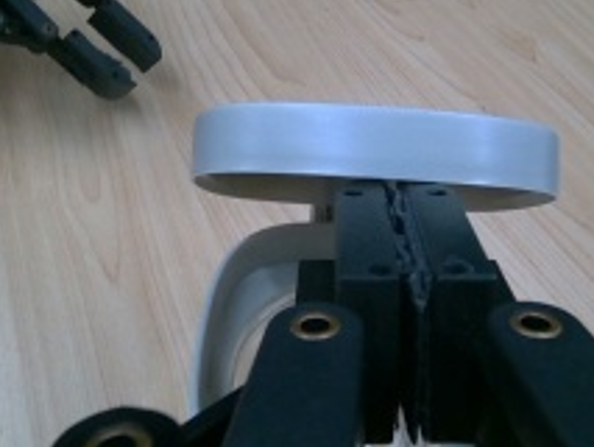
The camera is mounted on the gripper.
Query: Please tell me whether the point at column 475, row 345 or the point at column 34, row 406 is farther from the camera.
Result: The point at column 34, row 406, by depth.
